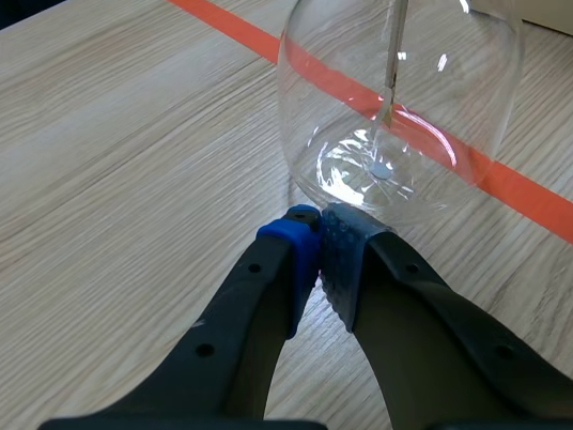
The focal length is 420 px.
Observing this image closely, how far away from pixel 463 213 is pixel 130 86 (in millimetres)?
214

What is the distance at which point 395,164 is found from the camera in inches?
7.95

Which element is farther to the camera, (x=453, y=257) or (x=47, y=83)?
(x=47, y=83)

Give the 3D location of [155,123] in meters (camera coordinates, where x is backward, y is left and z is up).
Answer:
(-0.245, 0.077, 0.054)

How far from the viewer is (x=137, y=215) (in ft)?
0.68

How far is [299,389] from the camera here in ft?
0.50

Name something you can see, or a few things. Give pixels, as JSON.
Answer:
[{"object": "thin rod", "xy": [402, 6]}]

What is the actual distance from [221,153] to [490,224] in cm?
13.5

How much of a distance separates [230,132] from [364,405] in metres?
0.15

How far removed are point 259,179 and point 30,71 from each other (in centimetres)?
20.5

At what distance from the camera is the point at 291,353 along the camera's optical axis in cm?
16.0

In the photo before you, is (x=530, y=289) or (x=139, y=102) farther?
(x=139, y=102)

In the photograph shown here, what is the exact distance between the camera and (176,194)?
8.34 inches

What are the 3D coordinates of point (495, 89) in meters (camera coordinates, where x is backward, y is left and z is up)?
(-0.228, -0.115, 0.069)

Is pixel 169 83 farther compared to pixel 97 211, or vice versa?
pixel 169 83

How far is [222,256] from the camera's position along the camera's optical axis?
0.616 feet

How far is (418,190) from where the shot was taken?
194 mm

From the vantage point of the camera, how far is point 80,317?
179 millimetres
